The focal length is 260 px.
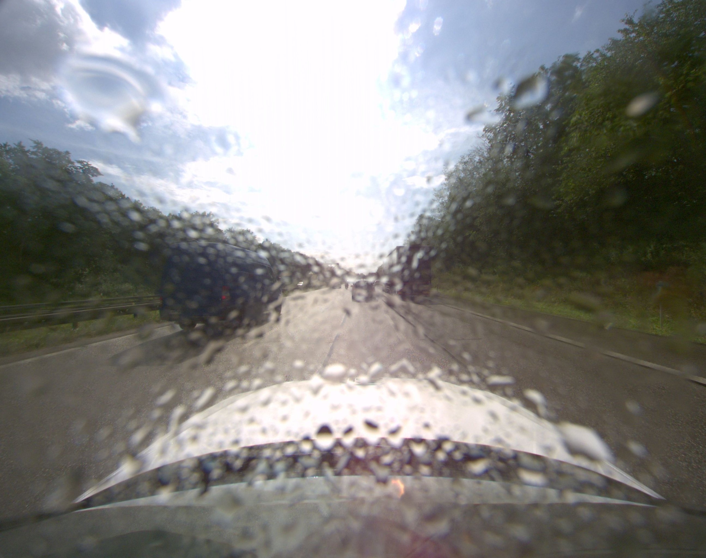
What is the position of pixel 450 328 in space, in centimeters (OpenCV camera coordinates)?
(275, 151, 789)

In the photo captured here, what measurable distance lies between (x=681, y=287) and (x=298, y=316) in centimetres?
1427

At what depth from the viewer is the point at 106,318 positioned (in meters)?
8.87

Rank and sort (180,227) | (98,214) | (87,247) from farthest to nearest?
(180,227) > (98,214) > (87,247)

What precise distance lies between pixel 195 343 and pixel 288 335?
7.38 feet

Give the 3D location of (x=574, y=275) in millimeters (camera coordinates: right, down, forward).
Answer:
(12777, -130, 15585)

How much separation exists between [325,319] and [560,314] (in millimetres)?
9722

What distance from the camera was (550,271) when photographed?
59.0 feet

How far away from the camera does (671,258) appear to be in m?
11.5

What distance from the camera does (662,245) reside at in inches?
471

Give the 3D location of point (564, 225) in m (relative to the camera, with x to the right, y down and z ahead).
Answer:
(14.31, -3.58, 18.33)

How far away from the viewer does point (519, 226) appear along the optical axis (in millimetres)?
22229

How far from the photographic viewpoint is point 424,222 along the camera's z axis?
51.8 meters

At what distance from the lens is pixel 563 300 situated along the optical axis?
47.4ft

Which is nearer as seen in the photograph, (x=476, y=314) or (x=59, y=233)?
(x=476, y=314)

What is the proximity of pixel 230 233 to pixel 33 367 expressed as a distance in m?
77.5

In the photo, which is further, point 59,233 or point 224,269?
point 59,233

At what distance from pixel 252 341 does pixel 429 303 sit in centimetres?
1159

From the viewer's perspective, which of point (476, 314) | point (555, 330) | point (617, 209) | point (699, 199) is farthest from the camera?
point (617, 209)

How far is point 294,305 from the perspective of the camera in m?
16.2

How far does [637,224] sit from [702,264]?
640cm

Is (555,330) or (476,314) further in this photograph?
(476,314)

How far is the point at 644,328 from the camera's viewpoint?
26.3 ft
